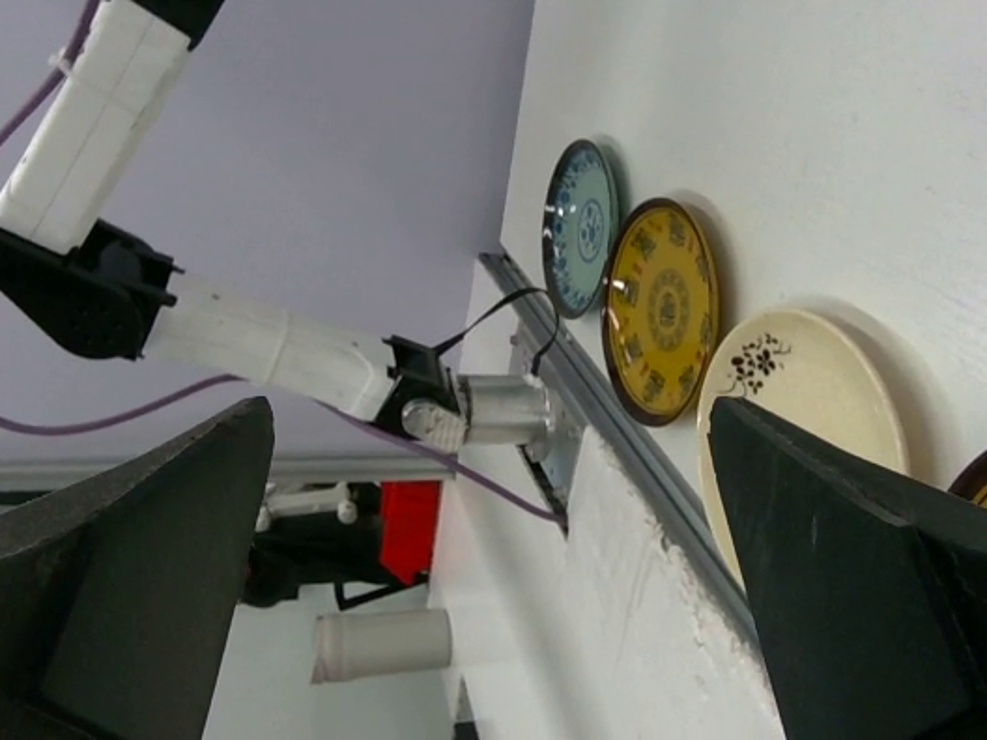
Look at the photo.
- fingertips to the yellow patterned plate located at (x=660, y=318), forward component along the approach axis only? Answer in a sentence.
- Ignoring sideways offset, the yellow patterned plate located at (x=660, y=318) is ahead of the fingertips along the gripper's axis by 23.9 centimetres.
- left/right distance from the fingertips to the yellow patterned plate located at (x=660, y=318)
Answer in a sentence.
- In the left-right direction, the yellow patterned plate located at (x=660, y=318) is displaced from the claw by 11.5 centimetres right.
